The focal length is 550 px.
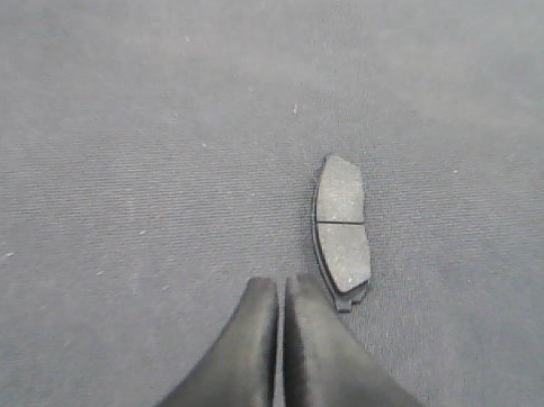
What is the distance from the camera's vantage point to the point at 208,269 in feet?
1.17

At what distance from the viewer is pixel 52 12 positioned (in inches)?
17.59

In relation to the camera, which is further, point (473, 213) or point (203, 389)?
point (473, 213)

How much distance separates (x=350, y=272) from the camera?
352 mm

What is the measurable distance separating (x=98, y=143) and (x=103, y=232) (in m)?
0.07

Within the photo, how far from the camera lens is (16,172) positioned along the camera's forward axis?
0.38 m

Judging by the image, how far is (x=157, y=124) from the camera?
40.5 cm

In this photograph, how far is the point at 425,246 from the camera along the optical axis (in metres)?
0.38

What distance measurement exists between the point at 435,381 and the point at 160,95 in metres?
0.27

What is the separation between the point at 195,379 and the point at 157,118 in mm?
345

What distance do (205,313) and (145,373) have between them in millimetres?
47

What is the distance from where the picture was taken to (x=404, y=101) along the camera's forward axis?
0.44 metres

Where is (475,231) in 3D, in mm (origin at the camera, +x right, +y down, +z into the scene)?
(142, 19, 389)

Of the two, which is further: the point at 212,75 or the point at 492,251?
the point at 212,75

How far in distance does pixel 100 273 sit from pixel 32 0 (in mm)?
249

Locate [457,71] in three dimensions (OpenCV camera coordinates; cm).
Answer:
(15.6, -11.1, 46.0)

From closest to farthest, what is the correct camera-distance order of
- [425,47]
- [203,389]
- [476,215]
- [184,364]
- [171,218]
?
[203,389] < [184,364] < [171,218] < [476,215] < [425,47]

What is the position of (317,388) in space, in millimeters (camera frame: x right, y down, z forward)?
(6, 25, 77)

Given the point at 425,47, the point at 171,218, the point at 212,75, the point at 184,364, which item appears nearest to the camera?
the point at 184,364

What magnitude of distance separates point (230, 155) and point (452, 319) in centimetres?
18.5

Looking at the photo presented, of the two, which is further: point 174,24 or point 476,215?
point 174,24

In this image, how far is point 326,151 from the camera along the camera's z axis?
0.41 m

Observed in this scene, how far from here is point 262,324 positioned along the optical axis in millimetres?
96
